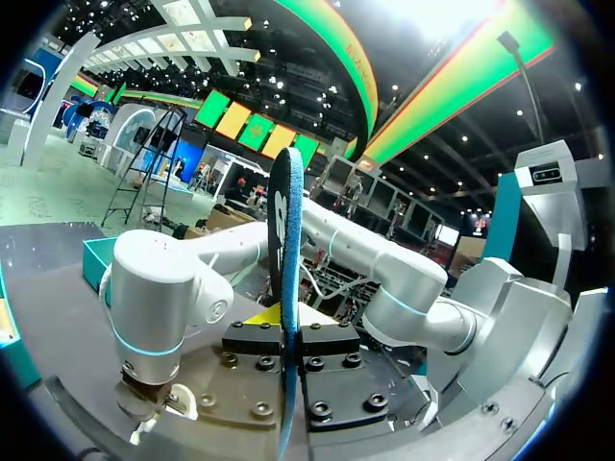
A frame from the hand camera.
So how far away from us is the spot at (263, 273) in this picture? Answer: about 3.76 metres
Between the spot at (333, 278) and the spot at (323, 309), what's the distance? Answer: about 0.49 metres
distance from the spot at (263, 273) to the spot at (343, 70)? Answer: about 4.61 metres
From the camera's viewpoint, is the spot at (323, 309) closer in than the spot at (469, 184)? Answer: yes
The spot at (172, 336) closer than 0.1 metres to the lens? Answer: no
Which is at less depth: the spot at (280, 94) or the spot at (333, 278)? Answer: the spot at (333, 278)
What's the camera's distance to the spot at (343, 70)? Answer: about 3.35 metres
